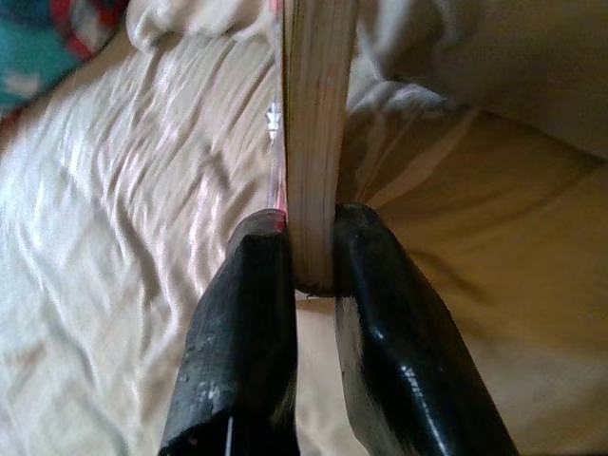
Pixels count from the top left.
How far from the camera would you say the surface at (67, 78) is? about 64.4 centimetres
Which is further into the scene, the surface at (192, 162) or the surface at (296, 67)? the surface at (192, 162)
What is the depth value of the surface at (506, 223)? about 20.8 centimetres
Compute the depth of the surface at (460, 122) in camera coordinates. about 23.5 centimetres
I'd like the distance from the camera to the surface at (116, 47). about 57.9 centimetres
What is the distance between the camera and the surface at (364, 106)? about 28.3 centimetres
